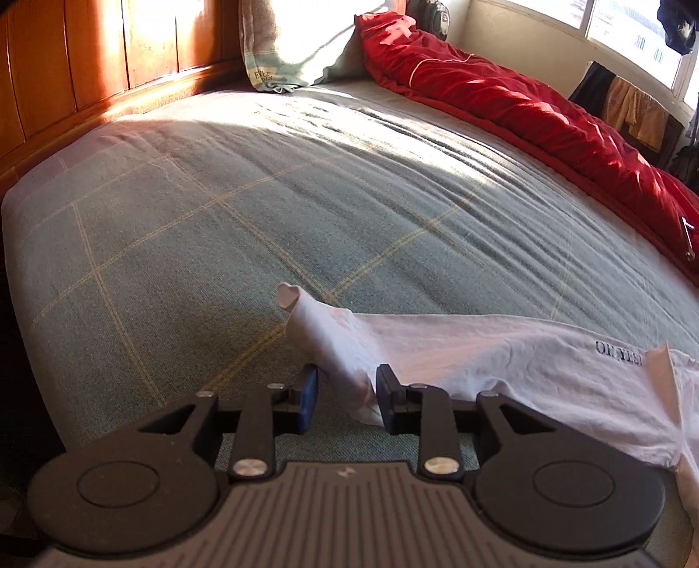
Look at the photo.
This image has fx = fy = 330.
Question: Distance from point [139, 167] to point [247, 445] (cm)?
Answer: About 43.2 centimeters.

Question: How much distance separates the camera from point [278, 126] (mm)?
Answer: About 466 millimeters.

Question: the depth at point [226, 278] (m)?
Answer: About 0.247 meters.

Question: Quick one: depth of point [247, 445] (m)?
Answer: About 0.067 meters.

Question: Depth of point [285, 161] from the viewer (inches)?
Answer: About 15.0 inches.

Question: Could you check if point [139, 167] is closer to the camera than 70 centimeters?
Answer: Yep.

